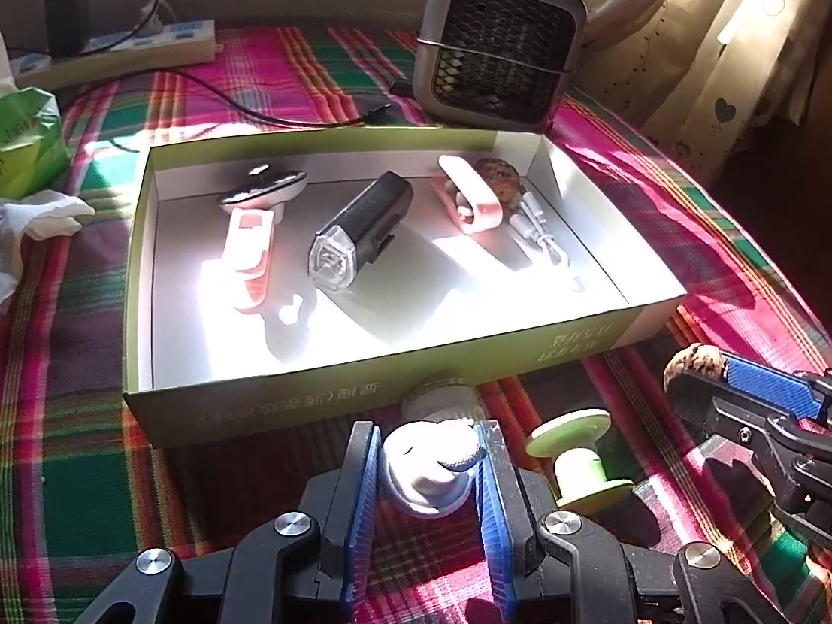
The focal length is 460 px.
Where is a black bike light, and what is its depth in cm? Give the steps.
Location: (361, 231)
Endpoints: (338, 211), (380, 253)
Span in pixels = √((380 - 338)² + (253 - 211)²) = 59 px
True span ≈ 2.7 cm
Depth = focal length · true span / span in pixels = 460 · 2.7 / 59 = 21.1 cm
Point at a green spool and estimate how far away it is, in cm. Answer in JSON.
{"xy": [579, 460], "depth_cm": 14.8}
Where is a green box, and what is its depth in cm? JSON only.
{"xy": [275, 404], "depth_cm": 13.9}
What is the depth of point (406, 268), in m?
0.221
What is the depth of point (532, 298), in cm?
22.8
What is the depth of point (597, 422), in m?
0.153
